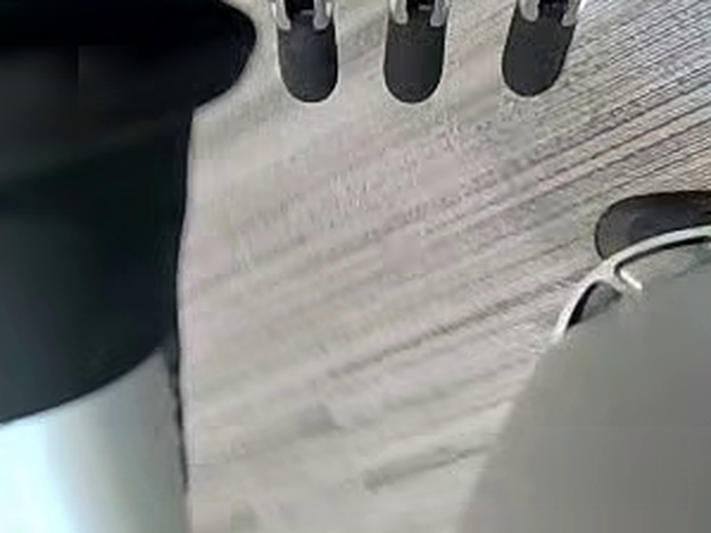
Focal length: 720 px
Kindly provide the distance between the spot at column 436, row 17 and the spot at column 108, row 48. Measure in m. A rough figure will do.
0.11
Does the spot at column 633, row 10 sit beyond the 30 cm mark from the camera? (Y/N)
Y
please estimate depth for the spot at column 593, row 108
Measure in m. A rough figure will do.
0.54
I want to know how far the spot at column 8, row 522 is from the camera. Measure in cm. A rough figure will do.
7
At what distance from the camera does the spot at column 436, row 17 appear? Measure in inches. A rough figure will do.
6
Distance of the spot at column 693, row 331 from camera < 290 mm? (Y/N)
Y
